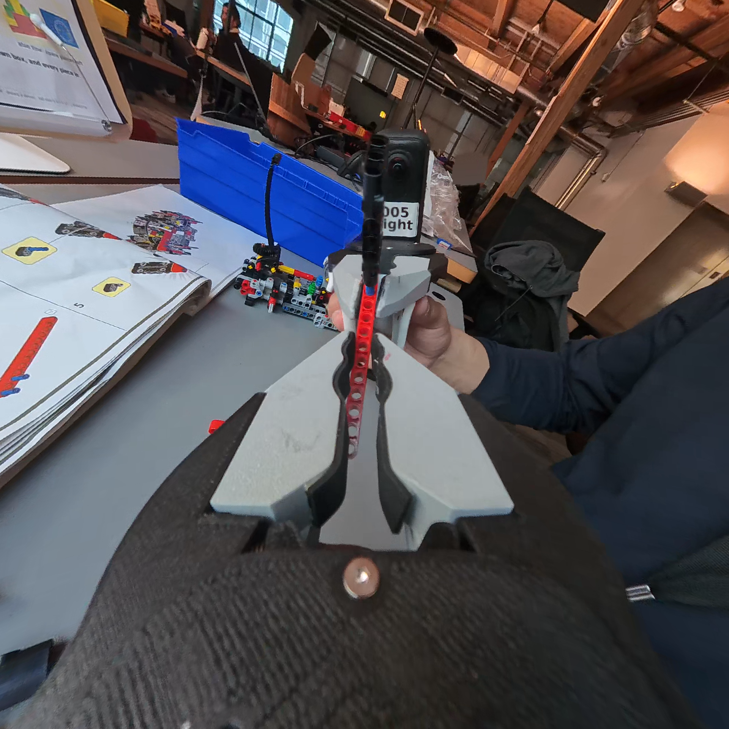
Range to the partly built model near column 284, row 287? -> Judging by eye, the partly built model near column 284, row 287 is 36.3cm from the camera.
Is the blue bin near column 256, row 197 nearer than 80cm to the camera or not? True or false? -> true
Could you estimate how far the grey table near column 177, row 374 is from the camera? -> In camera coordinates, the grey table near column 177, row 374 has a depth of 24.0cm.
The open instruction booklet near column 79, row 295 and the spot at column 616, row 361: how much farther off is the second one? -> The camera's distance to the spot at column 616, row 361 is greater than its distance to the open instruction booklet near column 79, row 295 by 12.7cm.
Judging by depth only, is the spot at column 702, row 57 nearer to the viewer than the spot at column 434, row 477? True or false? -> false
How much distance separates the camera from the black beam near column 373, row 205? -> The black beam near column 373, row 205 appears at a camera distance of 11.6cm.
